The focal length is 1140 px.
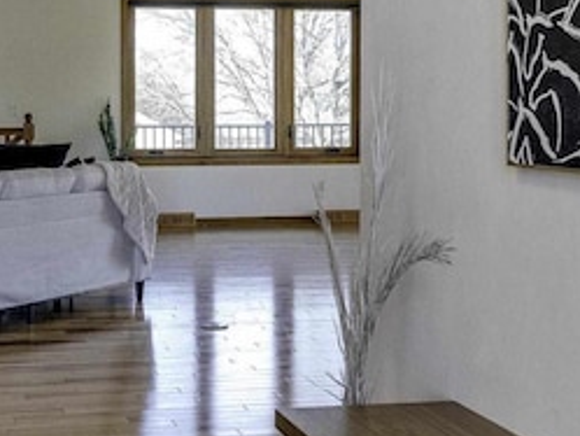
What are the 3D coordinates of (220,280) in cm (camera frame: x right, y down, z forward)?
(-50, 44, 803)

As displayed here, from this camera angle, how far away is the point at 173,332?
20.8ft

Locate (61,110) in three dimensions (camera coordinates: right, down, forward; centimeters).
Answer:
(-216, -101, 1058)

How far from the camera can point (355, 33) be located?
1146 centimetres

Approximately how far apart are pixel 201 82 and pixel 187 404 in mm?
6496

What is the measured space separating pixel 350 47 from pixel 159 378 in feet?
22.2

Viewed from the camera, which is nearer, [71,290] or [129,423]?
[129,423]

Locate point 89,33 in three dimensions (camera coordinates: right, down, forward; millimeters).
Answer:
(-1903, -1748, 10611)

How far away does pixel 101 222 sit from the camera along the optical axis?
6850 mm

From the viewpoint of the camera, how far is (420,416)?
2964 mm

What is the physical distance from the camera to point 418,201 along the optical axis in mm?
3311

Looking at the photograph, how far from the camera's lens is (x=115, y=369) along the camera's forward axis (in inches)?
216

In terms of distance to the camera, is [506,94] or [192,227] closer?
[506,94]

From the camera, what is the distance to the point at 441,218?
317 cm

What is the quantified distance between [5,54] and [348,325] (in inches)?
312

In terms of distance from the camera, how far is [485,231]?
2.95m

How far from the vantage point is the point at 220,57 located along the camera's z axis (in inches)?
437

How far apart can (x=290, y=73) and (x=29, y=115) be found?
2.64m

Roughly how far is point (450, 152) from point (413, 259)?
306 mm

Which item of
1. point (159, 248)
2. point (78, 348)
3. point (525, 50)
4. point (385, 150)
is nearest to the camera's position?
point (525, 50)

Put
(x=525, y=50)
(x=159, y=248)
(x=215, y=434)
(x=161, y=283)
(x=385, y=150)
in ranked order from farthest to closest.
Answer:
(x=159, y=248)
(x=161, y=283)
(x=215, y=434)
(x=385, y=150)
(x=525, y=50)

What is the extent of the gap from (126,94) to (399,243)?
304 inches

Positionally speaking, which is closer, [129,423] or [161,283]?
[129,423]
